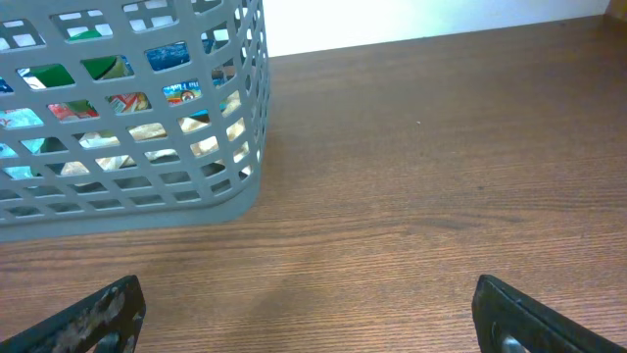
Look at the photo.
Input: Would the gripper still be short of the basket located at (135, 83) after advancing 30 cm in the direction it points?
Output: no
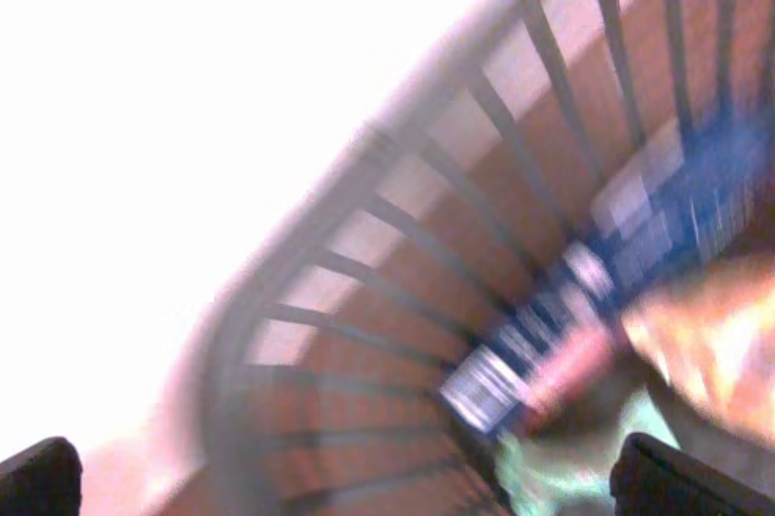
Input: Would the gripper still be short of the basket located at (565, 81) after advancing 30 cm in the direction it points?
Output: no
